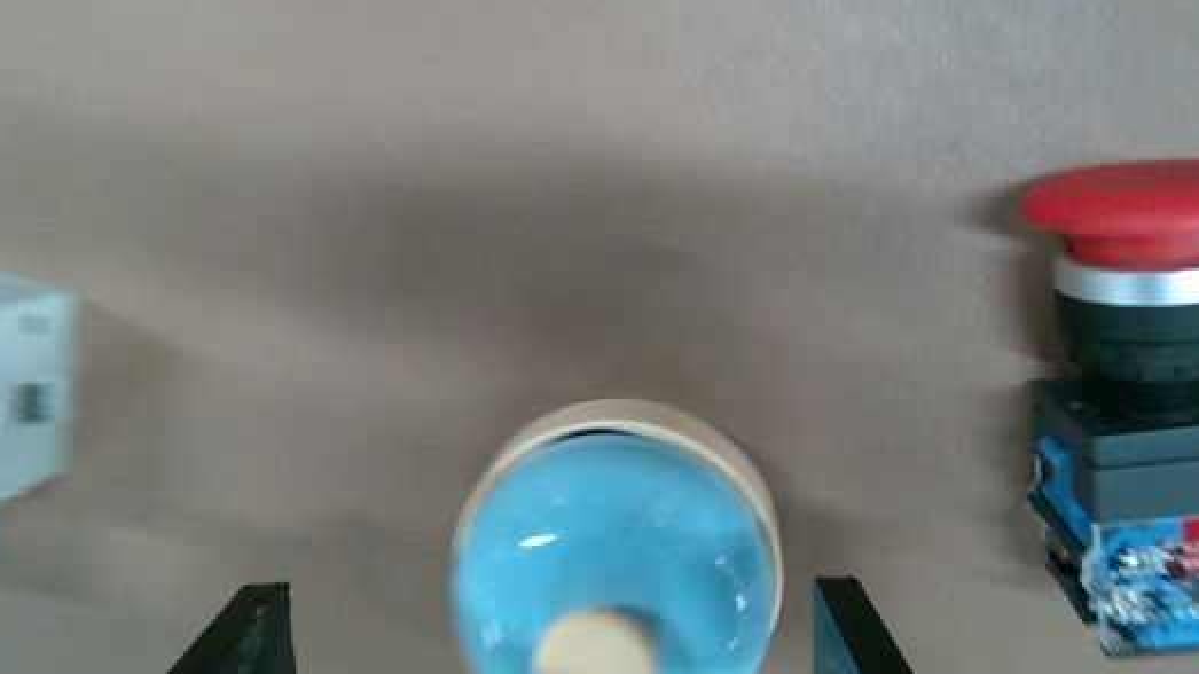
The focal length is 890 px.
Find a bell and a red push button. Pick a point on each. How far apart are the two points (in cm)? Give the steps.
Bell: at (620, 604), depth ≈ 14.3 cm
Red push button: at (1174, 388), depth ≈ 13.9 cm
Offset in the image plane ≈ 9.4 cm
Depth offset = 14.3 - 13.9 = 0.4 cm
Total distance = sqrt(offset in the image plane^2 + depth offset^2) = sqrt(9.4^2 + 0.4^2) = 9.4 cm
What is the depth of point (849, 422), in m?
0.173
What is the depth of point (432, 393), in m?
0.182
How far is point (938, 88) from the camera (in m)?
0.160
